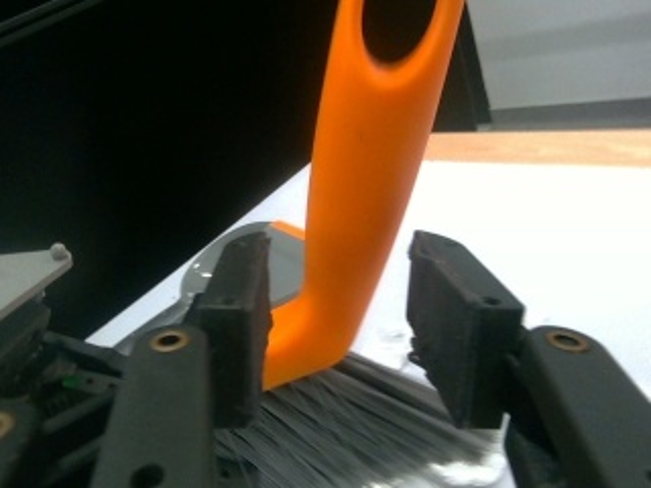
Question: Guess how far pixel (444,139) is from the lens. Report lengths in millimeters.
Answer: 555 millimeters.

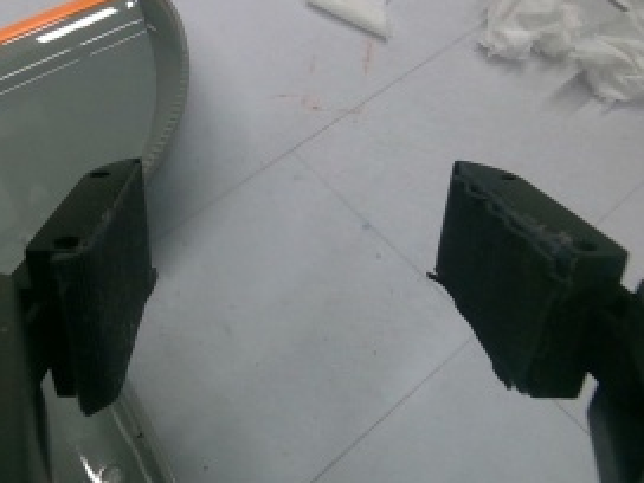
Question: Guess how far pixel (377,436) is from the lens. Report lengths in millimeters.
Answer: 147 millimeters.

